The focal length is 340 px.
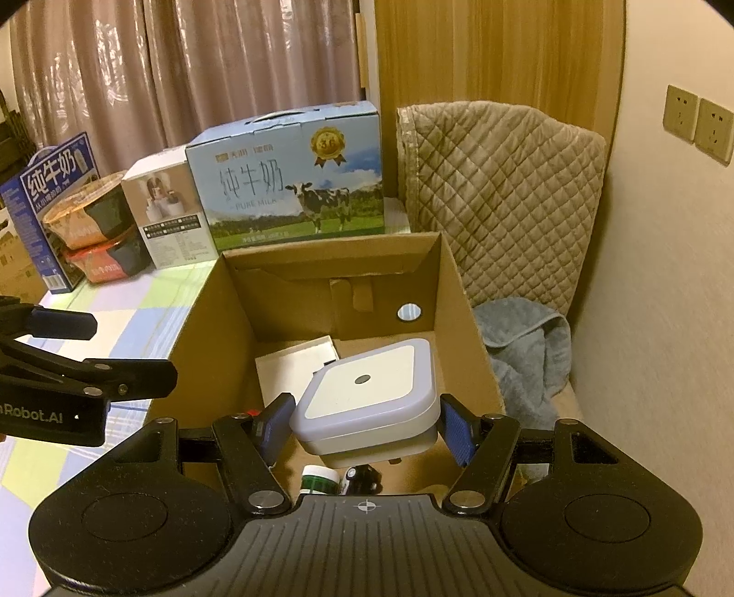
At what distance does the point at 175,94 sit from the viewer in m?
1.031

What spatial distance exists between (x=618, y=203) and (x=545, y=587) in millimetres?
786

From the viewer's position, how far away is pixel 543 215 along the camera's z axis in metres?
0.577

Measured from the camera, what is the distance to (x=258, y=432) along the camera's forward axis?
99mm

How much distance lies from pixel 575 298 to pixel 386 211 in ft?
1.853

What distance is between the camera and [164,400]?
0.648ft

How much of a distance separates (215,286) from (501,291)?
0.569m

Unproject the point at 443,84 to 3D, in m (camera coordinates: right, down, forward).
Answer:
(0.131, -0.399, 0.479)

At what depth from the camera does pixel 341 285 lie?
330mm

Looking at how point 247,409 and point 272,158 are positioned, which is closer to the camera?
point 247,409

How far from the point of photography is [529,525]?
4.7cm

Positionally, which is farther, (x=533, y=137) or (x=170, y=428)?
(x=533, y=137)

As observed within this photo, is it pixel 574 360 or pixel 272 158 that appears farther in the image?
pixel 574 360

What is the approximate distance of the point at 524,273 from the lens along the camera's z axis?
0.652 meters

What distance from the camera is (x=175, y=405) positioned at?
20.9 cm

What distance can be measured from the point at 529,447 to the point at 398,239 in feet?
0.793

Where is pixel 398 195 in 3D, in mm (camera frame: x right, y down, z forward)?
(61, -232, 623)
